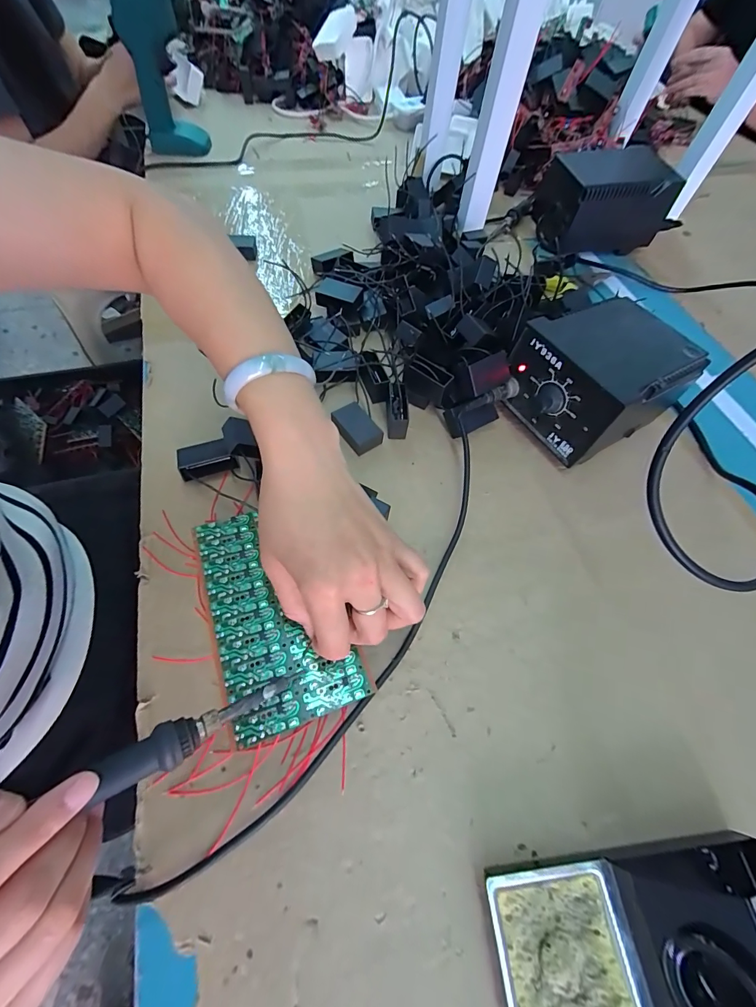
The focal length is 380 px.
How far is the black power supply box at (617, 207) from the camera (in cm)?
55.1
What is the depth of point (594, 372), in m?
0.32
